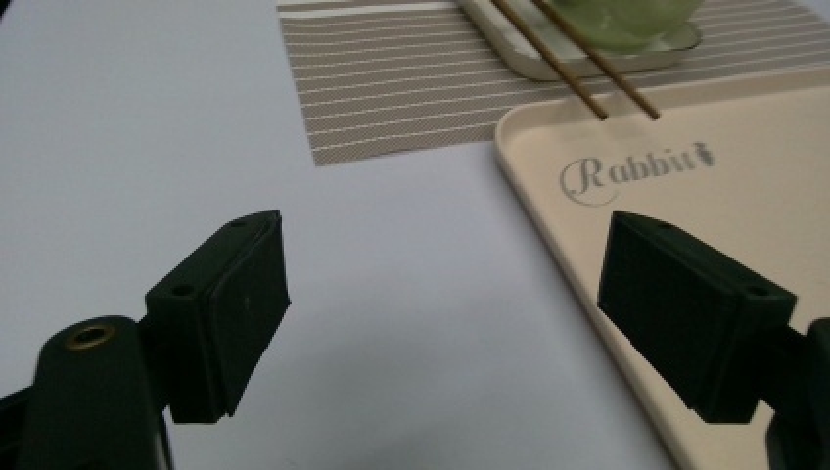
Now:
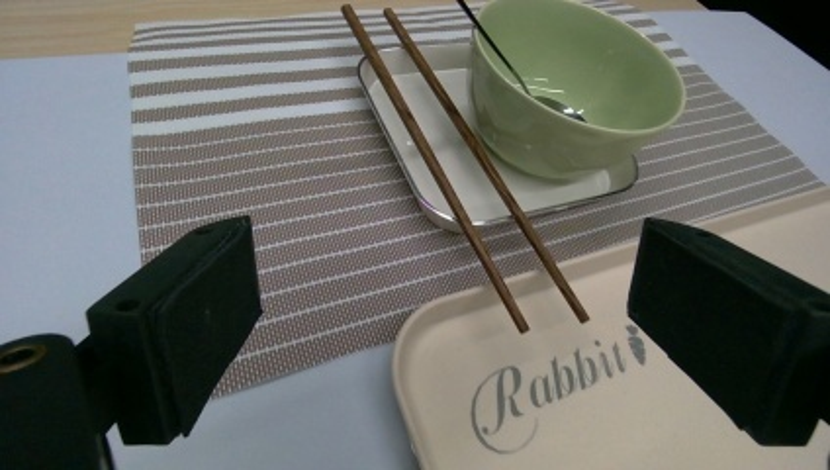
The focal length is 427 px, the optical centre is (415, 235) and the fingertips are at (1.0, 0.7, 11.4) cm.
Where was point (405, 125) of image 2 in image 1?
[498, 6]
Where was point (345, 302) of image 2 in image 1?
[452, 115]
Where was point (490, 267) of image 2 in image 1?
[571, 81]
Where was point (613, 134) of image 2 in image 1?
out of view
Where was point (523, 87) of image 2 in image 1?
out of view
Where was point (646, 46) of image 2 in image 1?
out of view
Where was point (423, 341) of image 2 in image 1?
[517, 138]
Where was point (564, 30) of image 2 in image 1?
out of view
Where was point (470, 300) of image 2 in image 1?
[554, 112]
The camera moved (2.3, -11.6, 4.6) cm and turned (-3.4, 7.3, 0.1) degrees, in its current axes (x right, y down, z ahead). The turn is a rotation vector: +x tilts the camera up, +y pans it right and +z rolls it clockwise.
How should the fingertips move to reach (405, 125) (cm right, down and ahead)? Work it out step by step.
Match in image 1: (498, 6)
Lens distortion: small
Corrected for the turn = (498, 6) rotated by (3.4, -7.3, -0.1) degrees = (444, -24)
Disparity in y = -24 - 125 = -149 px
Pixels from centre = -24 - 235 = -259 px
Depth = (focal length × move down - pixels from centre × move ahead) / disparity = (427 × (-11.6) - (-259) × 4.6) / (-149) = (-4953.2 - (-1191.4)) / (-149) = -3761.8 / (-149) = 25.2 cm
Right of the camera = (x - centre x) × depth / focal length = (405 - 415) × 25.2 / 427 = -0.6 cm
Down from the camera = (y - centre y) × depth / focal length = (125 - 235) × 25.2 / 427 = -6.5 cm
Offset = (right, down, depth) - fingertips = (-0.6, -6.5, 25.2) - (1.0, 0.7, 11.4) = (-1.6, -7.2, 13.8) cm
If I closed now, would that point be between the fingertips? no
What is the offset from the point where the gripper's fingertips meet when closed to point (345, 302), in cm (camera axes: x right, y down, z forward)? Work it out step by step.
Match in image 1: (452, 115)
Lens distortion: small
Corrected for the turn = (452, 115) rotated by (3.4, -7.3, -0.1) degrees = (397, 88)
Disparity in y = 88 - 302 = -214 px
Pixels from centre = 88 - 235 = -147 px
Depth = (focal length × move down - pixels from centre × move ahead) / disparity = (427 × (-11.6) - (-147) × 4.6) / (-214) = (-4953.2 - (-676.2)) / (-214) = -4277 / (-214) = 20.0 cm
Right of the camera = (x - centre x) × depth / focal length = (345 - 415) × 20.0 / 427 = -3.3 cm
Down from the camera = (y - centre y) × depth / focal length = (302 - 235) × 20.0 / 427 = 3.1 cm
Offset = (right, down, depth) - fingertips = (-3.3, 3.1, 20.0) - (1.0, 0.7, 11.4) = (-4.3, 2.4, 8.6) cm
If I closed now, would that point be between the fingertips? no
